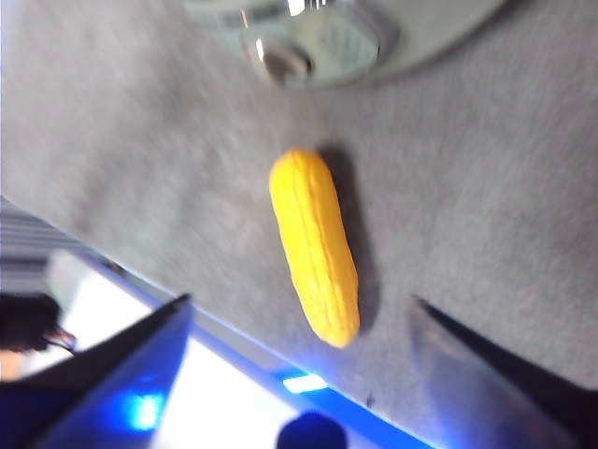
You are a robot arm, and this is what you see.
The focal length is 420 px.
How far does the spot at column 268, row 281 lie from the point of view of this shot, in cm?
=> Approx. 32.8 cm.
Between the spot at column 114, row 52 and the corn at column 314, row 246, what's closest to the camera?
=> The corn at column 314, row 246.
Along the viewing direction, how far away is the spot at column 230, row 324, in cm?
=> Approx. 34.4 cm.
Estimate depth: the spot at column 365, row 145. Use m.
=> Approx. 0.295 m.
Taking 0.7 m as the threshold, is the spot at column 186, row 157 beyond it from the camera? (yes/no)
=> No.
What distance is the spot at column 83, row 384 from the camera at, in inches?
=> Approx. 2.5 in.
